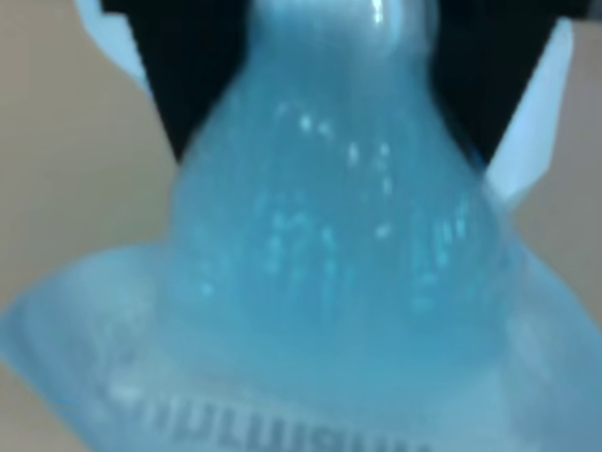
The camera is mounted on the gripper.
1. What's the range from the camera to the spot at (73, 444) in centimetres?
Around 32.0 centimetres
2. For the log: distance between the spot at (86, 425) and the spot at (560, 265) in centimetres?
Around 17.6 centimetres
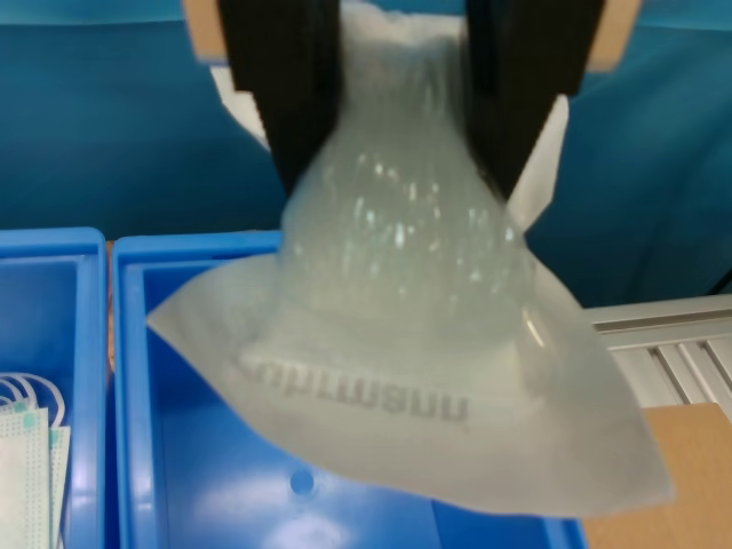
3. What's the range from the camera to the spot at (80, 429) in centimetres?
Around 22.8 centimetres
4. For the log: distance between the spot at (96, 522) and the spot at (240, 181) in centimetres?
Around 29.3 centimetres
